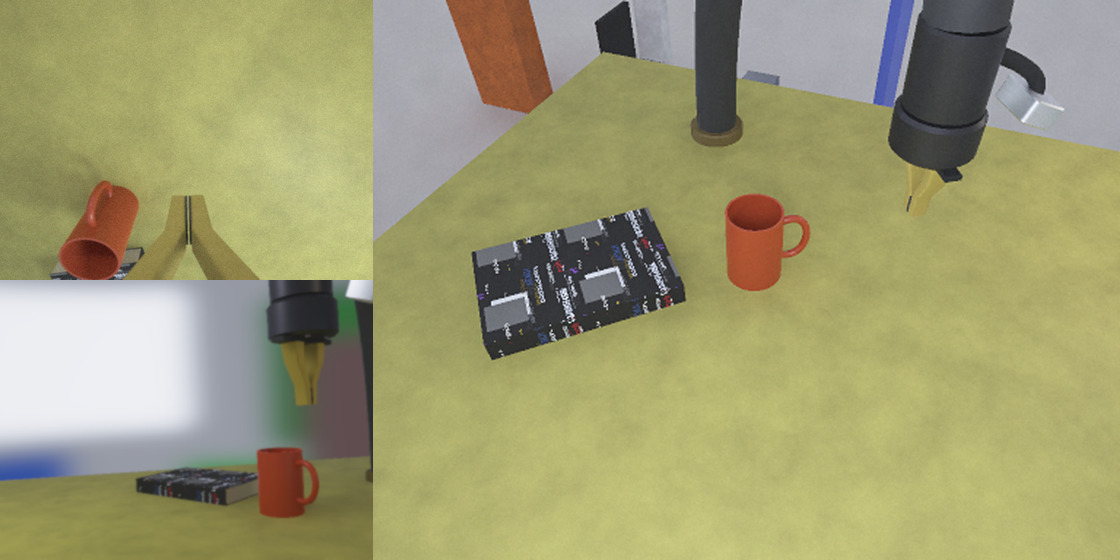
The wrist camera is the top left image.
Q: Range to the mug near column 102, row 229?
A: 0.242 m
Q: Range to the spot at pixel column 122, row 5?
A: 0.233 m
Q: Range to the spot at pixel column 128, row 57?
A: 0.254 m
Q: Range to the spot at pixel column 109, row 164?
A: 0.309 m
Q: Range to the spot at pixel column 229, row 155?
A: 0.303 m
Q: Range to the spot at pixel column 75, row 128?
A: 0.287 m
